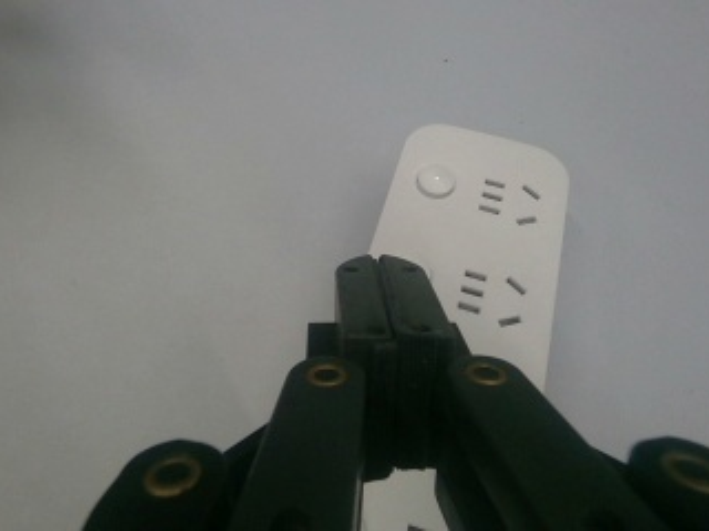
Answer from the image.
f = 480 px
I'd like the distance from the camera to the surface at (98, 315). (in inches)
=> Around 7.5 in
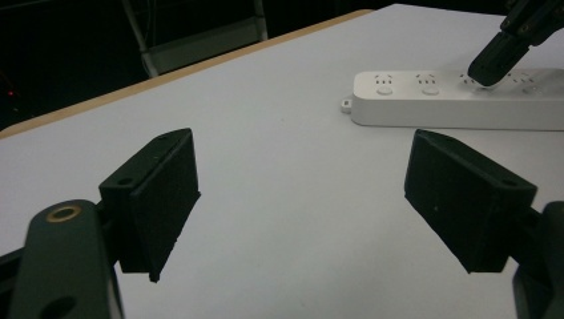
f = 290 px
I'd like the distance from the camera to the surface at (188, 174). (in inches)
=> Around 3.9 in
